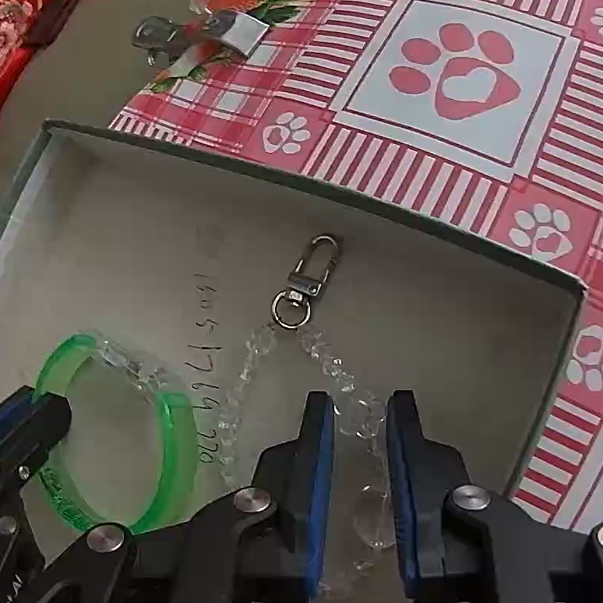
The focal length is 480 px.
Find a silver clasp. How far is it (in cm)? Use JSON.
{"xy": [305, 287], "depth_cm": 14.6}
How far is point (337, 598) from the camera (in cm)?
12.2
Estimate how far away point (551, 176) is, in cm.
14.0
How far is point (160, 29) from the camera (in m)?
0.230
